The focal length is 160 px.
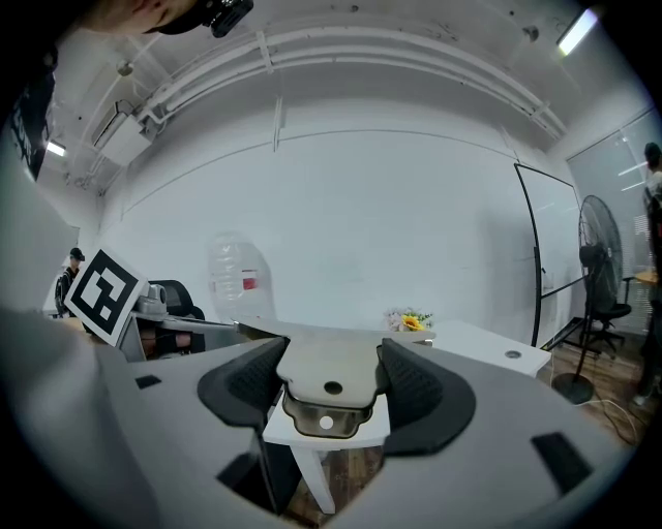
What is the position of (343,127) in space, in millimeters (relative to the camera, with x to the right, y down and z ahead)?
(86, -1069, 1000)

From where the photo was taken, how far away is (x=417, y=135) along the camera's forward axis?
97.5cm

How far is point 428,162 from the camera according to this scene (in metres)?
0.951

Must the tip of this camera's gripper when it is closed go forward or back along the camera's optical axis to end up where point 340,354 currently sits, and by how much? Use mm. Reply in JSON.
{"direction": "back", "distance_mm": 19}

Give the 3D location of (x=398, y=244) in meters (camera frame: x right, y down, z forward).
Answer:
(0.402, -0.116, 0.910)

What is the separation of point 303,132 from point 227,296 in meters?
1.265

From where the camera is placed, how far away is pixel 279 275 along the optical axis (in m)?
0.927

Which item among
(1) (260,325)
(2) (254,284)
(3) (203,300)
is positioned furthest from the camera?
(3) (203,300)

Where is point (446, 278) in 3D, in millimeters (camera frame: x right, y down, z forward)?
(730, 97, 878)

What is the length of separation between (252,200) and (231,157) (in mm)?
538

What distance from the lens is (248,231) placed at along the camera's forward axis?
3.150 ft

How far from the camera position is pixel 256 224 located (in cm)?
96.2

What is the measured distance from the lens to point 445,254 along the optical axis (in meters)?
0.891

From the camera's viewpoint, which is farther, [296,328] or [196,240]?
[196,240]

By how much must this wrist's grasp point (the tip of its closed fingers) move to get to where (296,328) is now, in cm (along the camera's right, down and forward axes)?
(-2.0, -0.6, 0.1)

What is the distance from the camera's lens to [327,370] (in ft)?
0.248

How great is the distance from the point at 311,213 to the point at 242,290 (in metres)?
0.602

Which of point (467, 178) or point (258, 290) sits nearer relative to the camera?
point (258, 290)

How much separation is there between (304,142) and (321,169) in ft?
1.023

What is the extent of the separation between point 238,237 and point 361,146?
40.83 inches

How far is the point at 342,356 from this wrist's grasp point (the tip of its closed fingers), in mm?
24

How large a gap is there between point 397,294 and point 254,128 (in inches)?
68.68

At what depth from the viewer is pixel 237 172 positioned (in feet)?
3.305

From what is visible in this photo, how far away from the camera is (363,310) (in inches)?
34.84

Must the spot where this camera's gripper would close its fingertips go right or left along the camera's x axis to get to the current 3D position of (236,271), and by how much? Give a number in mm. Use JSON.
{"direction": "left", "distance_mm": 475}

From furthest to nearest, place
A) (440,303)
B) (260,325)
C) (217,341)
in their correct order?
(440,303), (217,341), (260,325)
